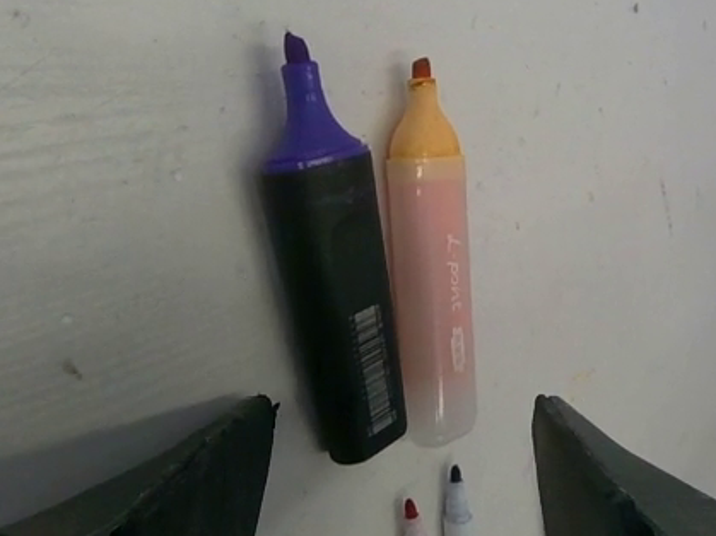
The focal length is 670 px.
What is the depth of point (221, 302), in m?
0.143
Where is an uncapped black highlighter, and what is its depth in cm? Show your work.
Location: (332, 311)
Edges: (297, 36), (357, 462)
Span in pixels = sqrt((357 - 297)^2 + (462 - 36)^2) = 430 px
True span ≈ 9.9 cm
Distance from the camera = focal length * true span / span in pixels = 670 * 9.9 / 430 = 15.4 cm
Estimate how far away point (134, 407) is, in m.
0.131
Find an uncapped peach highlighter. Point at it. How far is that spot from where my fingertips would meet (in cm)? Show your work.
Where the fingertips would meet: at (404, 407), depth ≈ 14.8 cm
Uncapped peach highlighter: at (434, 294), depth ≈ 17.6 cm
Ahead = object depth - fingertip depth = 17.6 - 14.8 = 2.8 cm
Right of the fingertips ≈ 0.6 cm
Down from the fingertips ≈ -2.5 cm
Distance = sqrt(ahead^2 + right^2 + down^2) = sqrt(2.8^2 + 0.6^2 + (-2.5)^2) = 3.8 cm
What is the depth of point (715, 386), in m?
0.379
